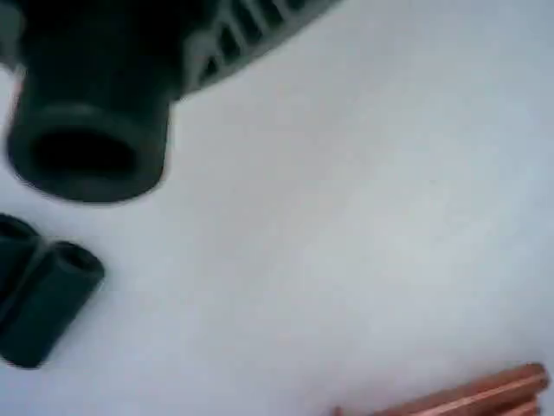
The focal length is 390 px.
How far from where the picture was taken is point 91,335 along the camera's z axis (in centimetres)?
22.4
